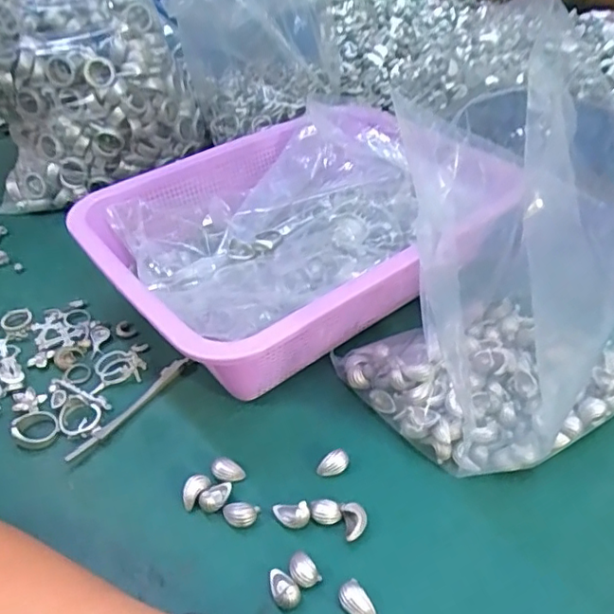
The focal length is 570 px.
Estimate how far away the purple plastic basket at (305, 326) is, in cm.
43.9
